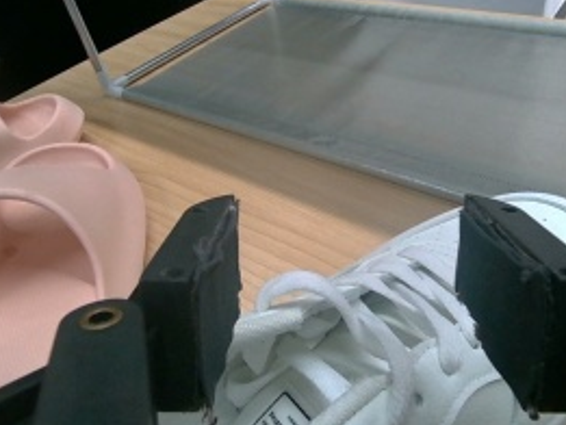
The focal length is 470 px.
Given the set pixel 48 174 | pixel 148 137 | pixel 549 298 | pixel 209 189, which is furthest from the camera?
pixel 148 137

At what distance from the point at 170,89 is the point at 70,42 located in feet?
2.777

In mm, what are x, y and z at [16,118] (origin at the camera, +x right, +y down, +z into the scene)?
(-223, -79, 405)

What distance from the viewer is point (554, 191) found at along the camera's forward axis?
10.96 inches

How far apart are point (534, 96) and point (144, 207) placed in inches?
12.01

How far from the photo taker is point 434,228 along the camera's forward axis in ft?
0.669

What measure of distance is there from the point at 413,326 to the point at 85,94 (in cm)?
46.2

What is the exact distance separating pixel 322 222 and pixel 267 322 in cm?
16.6

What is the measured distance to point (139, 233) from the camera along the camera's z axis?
0.307 meters

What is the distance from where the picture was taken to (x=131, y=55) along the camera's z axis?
0.560 m

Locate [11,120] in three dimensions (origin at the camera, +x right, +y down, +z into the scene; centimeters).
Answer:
(-22.6, -7.7, 40.3)

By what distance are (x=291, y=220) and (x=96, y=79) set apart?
0.343 metres

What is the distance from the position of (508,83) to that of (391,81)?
0.096 metres

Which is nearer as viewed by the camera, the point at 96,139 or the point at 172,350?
the point at 172,350

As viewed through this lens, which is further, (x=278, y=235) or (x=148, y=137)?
(x=148, y=137)

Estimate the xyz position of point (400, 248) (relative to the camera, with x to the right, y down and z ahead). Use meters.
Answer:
(0.047, 0.014, 0.188)

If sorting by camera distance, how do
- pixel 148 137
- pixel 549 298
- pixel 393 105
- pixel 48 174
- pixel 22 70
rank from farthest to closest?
pixel 22 70 → pixel 148 137 → pixel 393 105 → pixel 48 174 → pixel 549 298

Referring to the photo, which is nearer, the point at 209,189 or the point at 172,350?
the point at 172,350

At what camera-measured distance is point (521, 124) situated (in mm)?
331

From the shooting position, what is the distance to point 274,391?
16.2 centimetres

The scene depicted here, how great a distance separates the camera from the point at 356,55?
456mm

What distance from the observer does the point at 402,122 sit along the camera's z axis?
360 millimetres

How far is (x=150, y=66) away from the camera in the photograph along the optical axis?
517 mm
